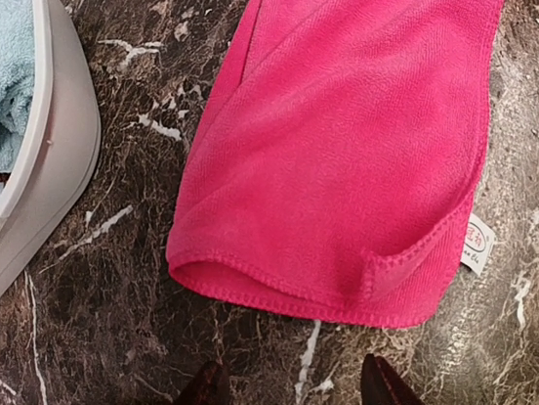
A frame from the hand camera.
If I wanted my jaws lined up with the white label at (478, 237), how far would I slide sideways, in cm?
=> 9.6 to the right
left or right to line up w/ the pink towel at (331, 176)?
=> right
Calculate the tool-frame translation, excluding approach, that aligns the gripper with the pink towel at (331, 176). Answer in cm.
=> 1.8 to the right; 3.1 up
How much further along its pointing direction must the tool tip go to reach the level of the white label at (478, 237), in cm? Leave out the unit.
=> 7.0
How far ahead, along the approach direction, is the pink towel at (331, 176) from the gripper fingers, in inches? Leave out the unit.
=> 3.4
